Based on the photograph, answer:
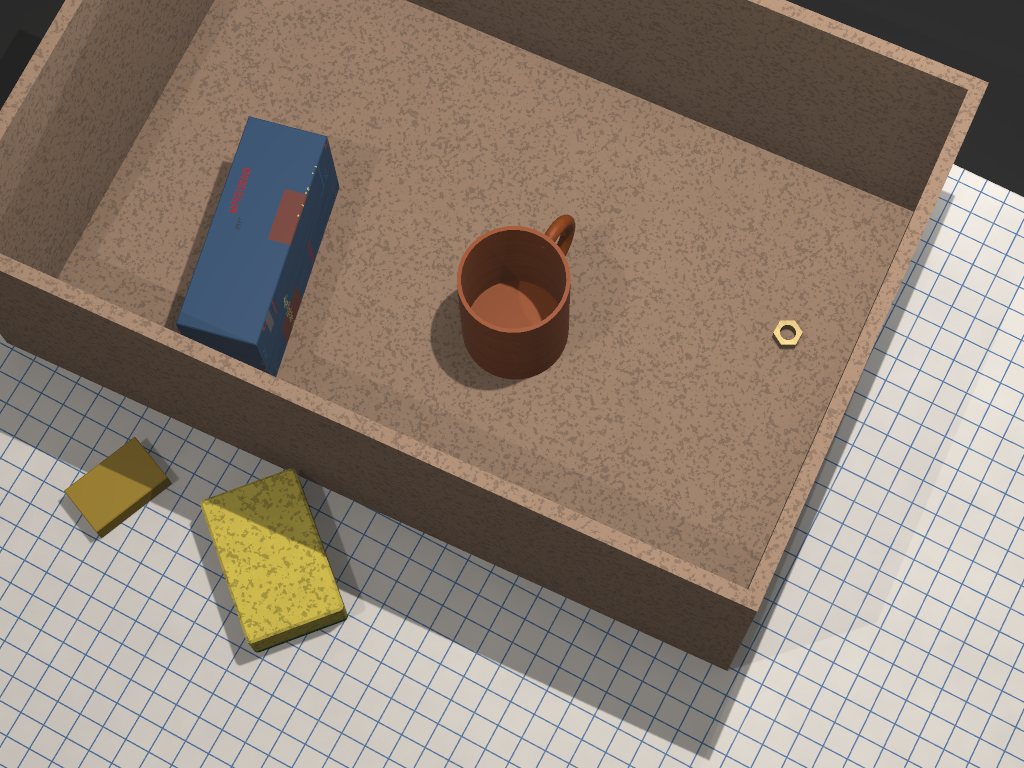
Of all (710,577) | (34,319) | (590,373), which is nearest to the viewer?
(710,577)

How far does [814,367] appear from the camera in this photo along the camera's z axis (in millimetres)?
1571

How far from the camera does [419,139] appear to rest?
163.3 cm

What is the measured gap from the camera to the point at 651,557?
4.290 feet

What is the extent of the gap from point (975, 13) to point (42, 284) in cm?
137.0

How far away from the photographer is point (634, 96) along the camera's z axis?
1.641m

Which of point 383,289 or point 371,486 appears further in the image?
point 383,289

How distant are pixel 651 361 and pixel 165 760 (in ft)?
1.525

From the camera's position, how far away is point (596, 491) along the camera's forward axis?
1.545 meters

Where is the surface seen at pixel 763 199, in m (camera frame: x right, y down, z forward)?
(0.196, -0.144, 1.613)

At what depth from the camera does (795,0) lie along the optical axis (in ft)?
7.857

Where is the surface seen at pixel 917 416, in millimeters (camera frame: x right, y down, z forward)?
(305, 24, 1562)

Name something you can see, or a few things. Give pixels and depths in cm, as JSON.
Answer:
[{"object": "sponge", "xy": [273, 560], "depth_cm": 149.4}, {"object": "mug", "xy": [516, 297], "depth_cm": 158.8}]

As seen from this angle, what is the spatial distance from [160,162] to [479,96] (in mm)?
257

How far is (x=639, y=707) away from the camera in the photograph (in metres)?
1.499

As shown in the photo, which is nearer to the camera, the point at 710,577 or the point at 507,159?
the point at 710,577

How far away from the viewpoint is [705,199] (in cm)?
161.4

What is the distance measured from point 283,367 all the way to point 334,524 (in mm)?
129
